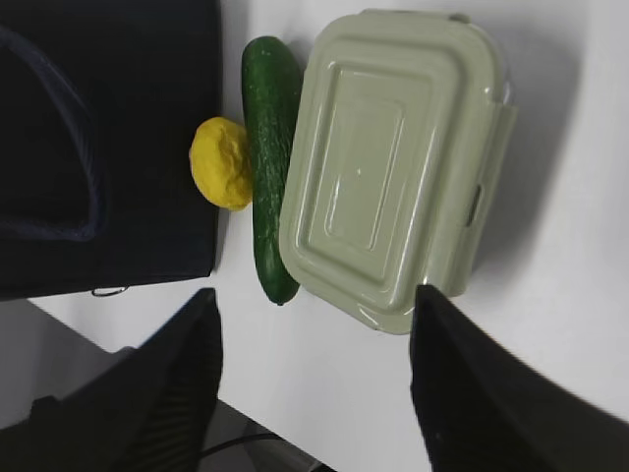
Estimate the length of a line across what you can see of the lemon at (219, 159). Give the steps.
Real span ~ 6.2 cm
Edge pixels: (215, 118), (225, 207)
Span in pixels = sqrt((225 - 215)**2 + (207 - 118)**2) = 90 px
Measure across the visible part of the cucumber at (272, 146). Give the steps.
Real span ~ 16.4 cm
Edge pixels: (272, 37), (272, 301)
Span in pixels = 301 - 37 = 264 px
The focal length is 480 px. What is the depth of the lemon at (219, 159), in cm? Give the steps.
Distance from the camera = focal length * real span / span in pixels = 480 * 6.2 / 90 = 33.1 cm
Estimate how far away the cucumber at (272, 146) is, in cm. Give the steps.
Distance from the camera = focal length * real span / span in pixels = 480 * 16.4 / 264 = 29.8 cm
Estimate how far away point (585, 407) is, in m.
0.071
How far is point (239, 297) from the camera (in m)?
0.387
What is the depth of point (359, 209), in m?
0.224
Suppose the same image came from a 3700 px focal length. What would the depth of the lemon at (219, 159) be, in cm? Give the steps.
Distance from the camera = focal length * real span / span in pixels = 3700 * 6.2 / 90 = 254.9 cm
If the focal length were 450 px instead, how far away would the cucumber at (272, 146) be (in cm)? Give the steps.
Distance from the camera = focal length * real span / span in pixels = 450 * 16.4 / 264 = 28.0 cm
